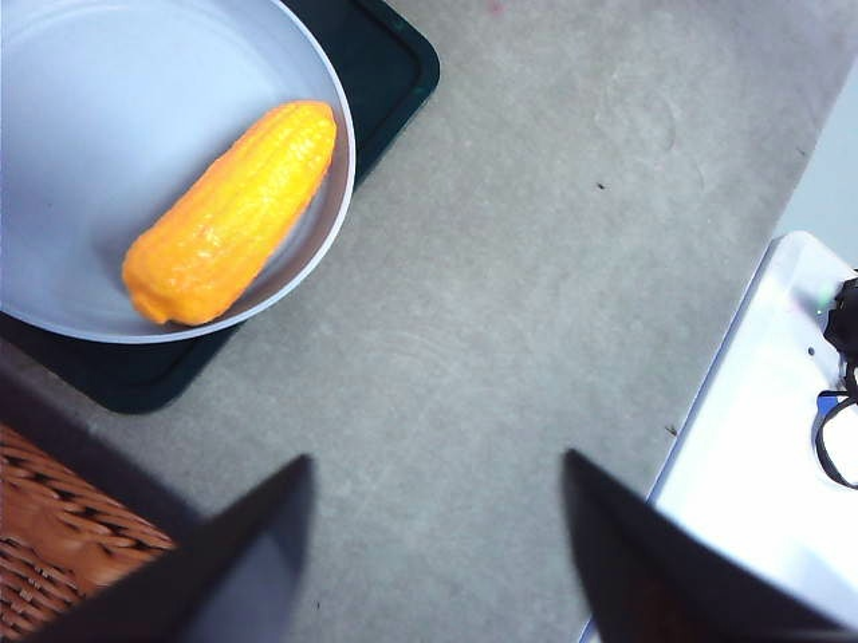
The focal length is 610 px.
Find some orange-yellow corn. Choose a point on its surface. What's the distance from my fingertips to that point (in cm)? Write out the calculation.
Where the fingertips would meet: at (443, 468), depth ≈ 12.3 cm
Orange-yellow corn: at (229, 213), depth ≈ 26.9 cm
Forward = object depth − fingertip depth = 26.9 − 12.3 = 14.6 cm
Right of the fingertips ≈ -9.3 cm
Down from the fingertips ≈ -7.8 cm
Straight-line distance = √(forward² + right² + down²) = √(14.6² + (-9.3)² + (-7.8)²) = 19.0 cm
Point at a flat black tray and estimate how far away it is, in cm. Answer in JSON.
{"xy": [389, 54], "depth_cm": 36.5}
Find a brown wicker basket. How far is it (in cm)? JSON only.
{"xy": [59, 535], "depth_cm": 22.8}
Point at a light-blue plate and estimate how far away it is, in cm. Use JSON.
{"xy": [107, 107], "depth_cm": 31.0}
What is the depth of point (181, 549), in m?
0.085
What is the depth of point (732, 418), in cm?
39.2
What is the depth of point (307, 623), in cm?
29.7
